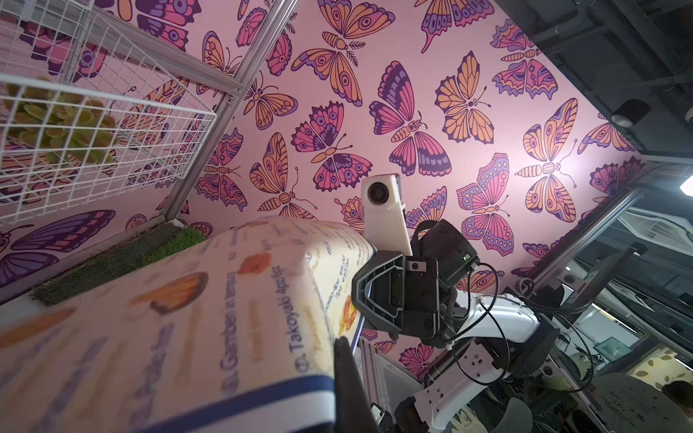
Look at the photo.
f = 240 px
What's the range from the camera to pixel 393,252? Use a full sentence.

The distance from the camera to pixel 393,252 is 0.231 m.

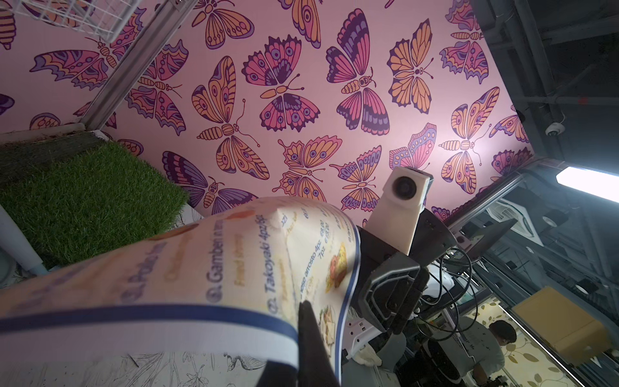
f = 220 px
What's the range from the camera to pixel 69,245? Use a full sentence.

The distance from the camera to pixel 69,245 is 0.336 m.

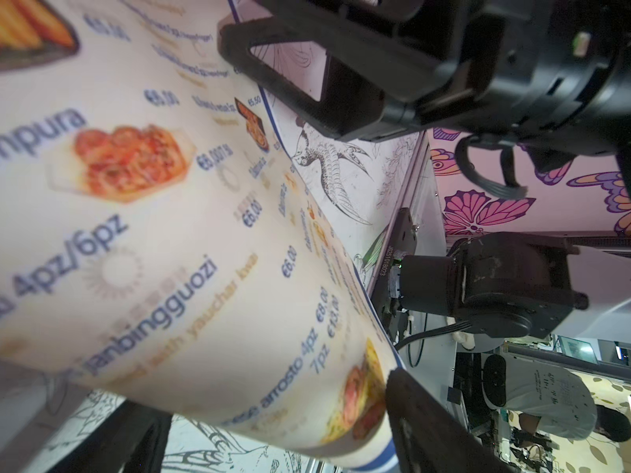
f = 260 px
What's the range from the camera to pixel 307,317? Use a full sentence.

The distance from the camera to pixel 307,317 is 0.076 m.

